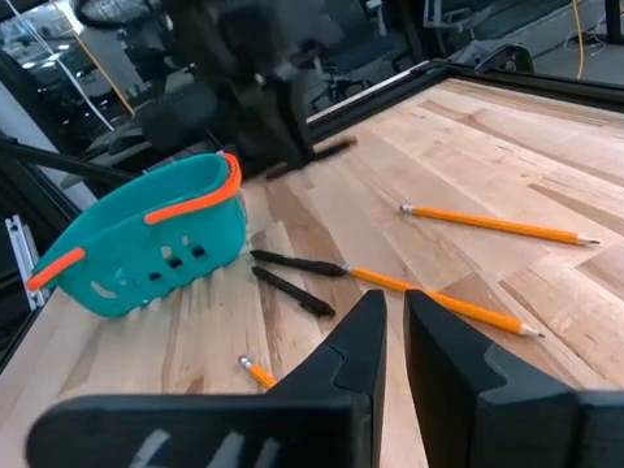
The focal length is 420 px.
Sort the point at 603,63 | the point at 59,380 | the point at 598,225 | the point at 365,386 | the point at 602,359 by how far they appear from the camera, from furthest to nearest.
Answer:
the point at 603,63
the point at 59,380
the point at 598,225
the point at 602,359
the point at 365,386

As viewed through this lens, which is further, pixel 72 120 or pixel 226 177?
pixel 72 120

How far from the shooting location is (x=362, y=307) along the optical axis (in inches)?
3.53

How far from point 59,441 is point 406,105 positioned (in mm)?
741

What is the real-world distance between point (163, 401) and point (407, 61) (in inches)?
148.14

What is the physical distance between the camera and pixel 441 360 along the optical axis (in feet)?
0.23

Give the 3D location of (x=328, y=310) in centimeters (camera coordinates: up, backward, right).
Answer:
(-6.3, -35.2, 1.4)

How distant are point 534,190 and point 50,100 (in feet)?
12.74

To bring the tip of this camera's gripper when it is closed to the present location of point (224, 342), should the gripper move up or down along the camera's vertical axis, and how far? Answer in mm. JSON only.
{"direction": "down", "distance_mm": 77}

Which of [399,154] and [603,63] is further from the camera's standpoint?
[603,63]

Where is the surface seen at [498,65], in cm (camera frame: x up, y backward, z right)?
(26.4, -63.1, 29.2)

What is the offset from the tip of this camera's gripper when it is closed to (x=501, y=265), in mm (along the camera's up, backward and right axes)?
(-5, -200, 122)

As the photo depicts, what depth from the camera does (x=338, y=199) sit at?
522 mm

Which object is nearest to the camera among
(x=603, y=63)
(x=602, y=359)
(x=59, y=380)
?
(x=602, y=359)

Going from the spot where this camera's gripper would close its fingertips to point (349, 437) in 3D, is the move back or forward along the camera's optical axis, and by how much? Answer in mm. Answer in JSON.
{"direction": "back", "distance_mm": 72}

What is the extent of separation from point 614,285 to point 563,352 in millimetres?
62

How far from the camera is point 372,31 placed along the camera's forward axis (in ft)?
10.80

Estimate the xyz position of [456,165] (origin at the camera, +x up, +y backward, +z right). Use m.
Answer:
(0.077, -0.460, 0.164)

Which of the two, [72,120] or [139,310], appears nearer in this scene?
[139,310]

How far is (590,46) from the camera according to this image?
323.9 centimetres

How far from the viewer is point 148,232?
1.440 ft

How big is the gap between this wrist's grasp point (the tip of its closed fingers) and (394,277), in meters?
0.25

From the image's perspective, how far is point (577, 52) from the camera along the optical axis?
3.18 m

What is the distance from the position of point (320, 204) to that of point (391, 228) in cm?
13.6

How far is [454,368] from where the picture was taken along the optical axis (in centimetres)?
6.5

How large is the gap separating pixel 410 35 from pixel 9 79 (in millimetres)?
3012

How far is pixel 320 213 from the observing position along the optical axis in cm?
50.9
